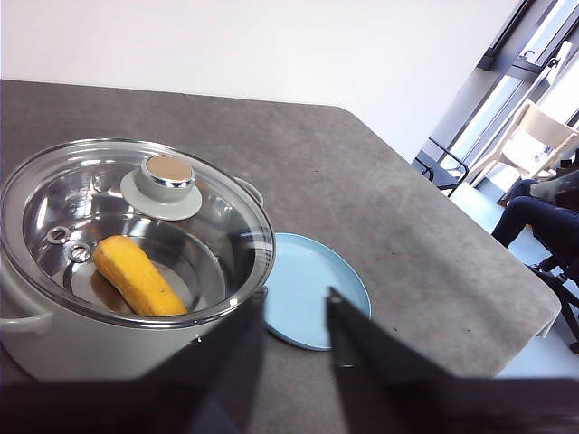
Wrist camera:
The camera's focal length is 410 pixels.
Give the depth of the steamer at pixel (x=109, y=316) relative to the camera. I need it in cm.
It's 29 centimeters away.

Between the plate at pixel (x=317, y=291) and the yellow corn at pixel (x=138, y=276), what's closest to the camera?
The yellow corn is closer to the camera.

Could you estimate how far pixel (x=40, y=132) is from the camera? I need it in cm.
Estimated at 61 centimeters.

